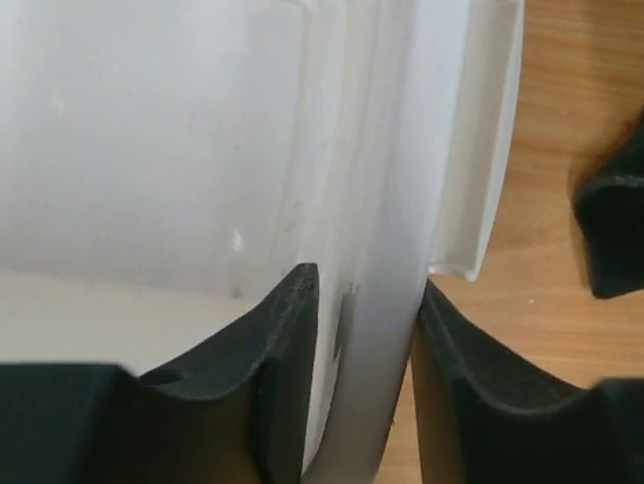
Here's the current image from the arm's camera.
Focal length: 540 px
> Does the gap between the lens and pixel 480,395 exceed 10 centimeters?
no
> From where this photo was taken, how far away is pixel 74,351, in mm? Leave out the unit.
284
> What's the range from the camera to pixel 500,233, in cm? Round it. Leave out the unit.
29
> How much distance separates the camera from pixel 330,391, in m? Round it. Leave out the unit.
0.12
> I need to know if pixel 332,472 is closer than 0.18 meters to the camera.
yes
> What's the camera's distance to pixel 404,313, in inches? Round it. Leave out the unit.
5
